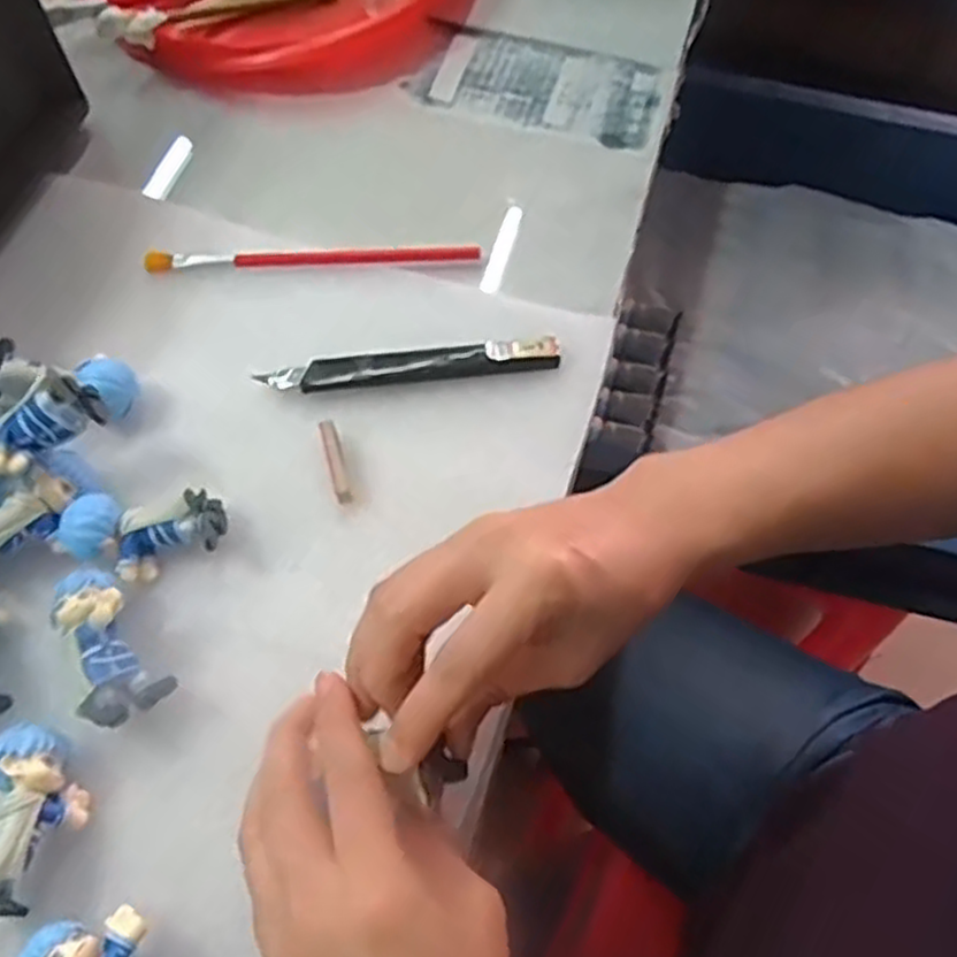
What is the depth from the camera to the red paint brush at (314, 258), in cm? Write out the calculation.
Opposite edges: (142, 262), (483, 255)
Actual span parallel to the image plane ~ 17.4 cm
Span in pixels = sqrt((483 - 142)**2 + (262 - 255)**2) = 341 px
Focal length ~ 840 px
Distance = focal length * actual span / span in pixels = 840 * 17.4 / 341 = 42.9 cm
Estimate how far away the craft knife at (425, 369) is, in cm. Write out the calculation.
Opposite edges: (256, 380), (561, 350)
Actual span parallel to the image plane ~ 14.4 cm
Span in pixels = sqrt((561 - 256)**2 + (380 - 350)**2) = 306 px
Distance = focal length * actual span / span in pixels = 840 * 14.4 / 306 = 39.5 cm
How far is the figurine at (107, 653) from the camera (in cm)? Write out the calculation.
Opposite edges: (66, 576), (145, 710)
Actual span parallel to the image plane ~ 6.0 cm
Span in pixels = sqrt((145 - 66)**2 + (710 - 576)**2) = 156 px
Distance = focal length * actual span / span in pixels = 840 * 6.0 / 156 = 32.3 cm
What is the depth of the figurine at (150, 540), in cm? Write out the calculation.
Opposite edges: (52, 541), (228, 530)
Actual span parallel to the image plane ~ 7.3 cm
Span in pixels = sqrt((228 - 52)**2 + (541 - 530)**2) = 176 px
Distance = focal length * actual span / span in pixels = 840 * 7.3 / 176 = 34.8 cm
